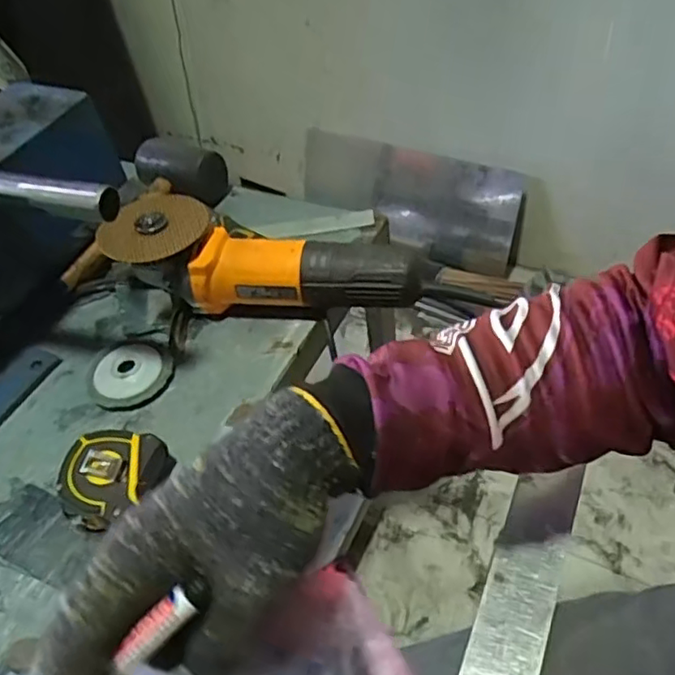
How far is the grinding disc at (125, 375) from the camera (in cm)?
57.0
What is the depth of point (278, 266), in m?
0.554
